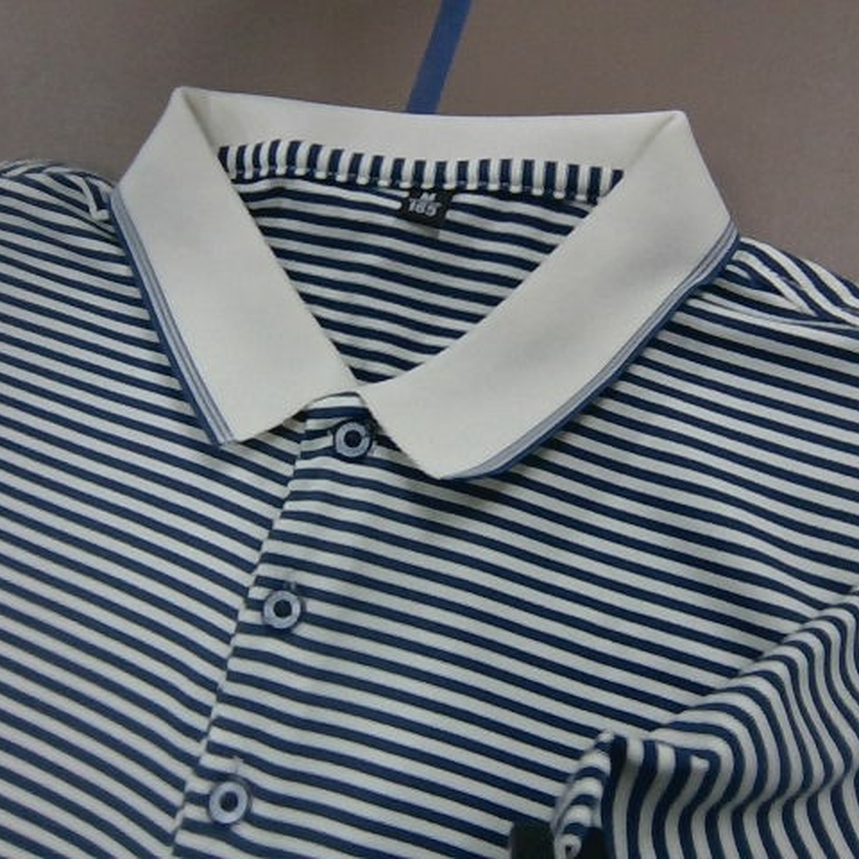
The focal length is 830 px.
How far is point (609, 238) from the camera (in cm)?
23.9
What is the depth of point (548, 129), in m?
0.256
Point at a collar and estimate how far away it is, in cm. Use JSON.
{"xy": [255, 358], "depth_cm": 24.6}
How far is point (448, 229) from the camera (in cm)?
25.2
